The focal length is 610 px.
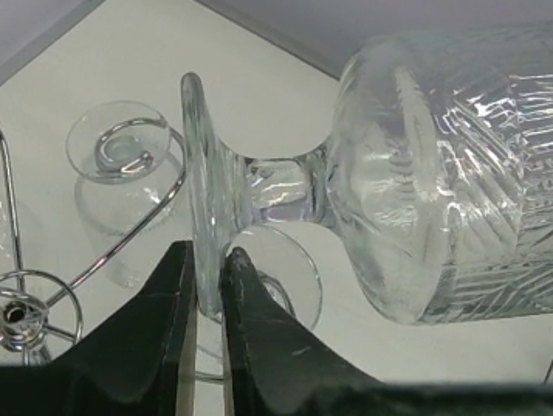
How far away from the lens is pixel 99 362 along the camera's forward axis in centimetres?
7.8

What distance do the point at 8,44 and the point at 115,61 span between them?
0.138 m

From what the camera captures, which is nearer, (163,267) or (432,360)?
(163,267)

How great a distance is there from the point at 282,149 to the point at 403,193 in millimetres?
631

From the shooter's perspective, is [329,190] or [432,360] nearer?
[329,190]

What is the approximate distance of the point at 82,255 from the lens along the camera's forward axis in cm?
63.1

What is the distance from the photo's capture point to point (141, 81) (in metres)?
0.761

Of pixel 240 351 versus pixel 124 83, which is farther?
pixel 124 83

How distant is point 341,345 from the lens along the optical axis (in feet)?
2.085

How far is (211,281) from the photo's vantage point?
0.123m

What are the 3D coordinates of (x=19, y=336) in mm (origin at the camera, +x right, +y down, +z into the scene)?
(-117, 58, 265)

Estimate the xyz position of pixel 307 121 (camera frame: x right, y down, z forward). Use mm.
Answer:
(37, -109, 775)

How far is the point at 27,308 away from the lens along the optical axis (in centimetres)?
26.8

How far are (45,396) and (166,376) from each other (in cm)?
4.8

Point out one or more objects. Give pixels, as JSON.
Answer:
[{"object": "wine glass", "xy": [522, 183]}]

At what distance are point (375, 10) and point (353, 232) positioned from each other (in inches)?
28.14

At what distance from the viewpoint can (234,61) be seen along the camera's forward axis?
0.805m

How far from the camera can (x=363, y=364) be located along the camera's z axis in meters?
0.631
